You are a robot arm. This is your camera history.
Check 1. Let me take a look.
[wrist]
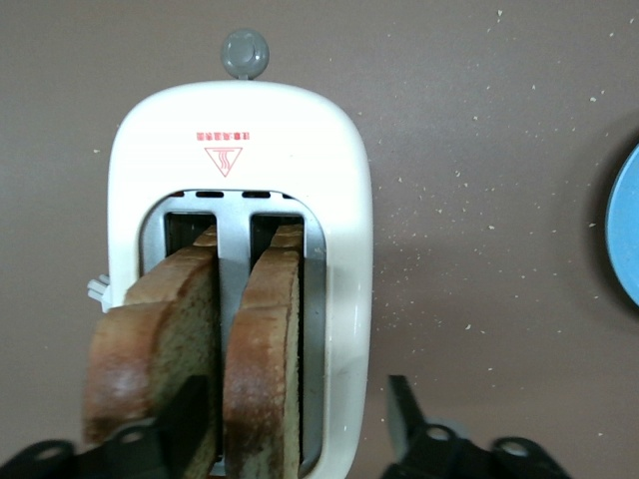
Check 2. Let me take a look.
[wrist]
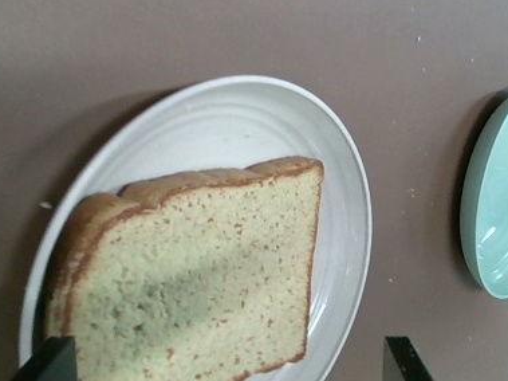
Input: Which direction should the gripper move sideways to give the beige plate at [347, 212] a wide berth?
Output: Left.
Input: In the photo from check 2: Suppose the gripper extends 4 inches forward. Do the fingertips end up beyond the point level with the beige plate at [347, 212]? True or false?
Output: False.
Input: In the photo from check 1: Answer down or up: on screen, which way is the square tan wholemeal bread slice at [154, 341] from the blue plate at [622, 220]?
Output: Down.
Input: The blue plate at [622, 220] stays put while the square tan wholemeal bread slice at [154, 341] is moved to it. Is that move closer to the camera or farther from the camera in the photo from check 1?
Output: Farther.
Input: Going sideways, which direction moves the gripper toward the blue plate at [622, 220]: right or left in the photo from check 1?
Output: Right.
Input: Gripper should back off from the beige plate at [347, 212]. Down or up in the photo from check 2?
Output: Down.
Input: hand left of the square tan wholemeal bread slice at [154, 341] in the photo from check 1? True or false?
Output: False.
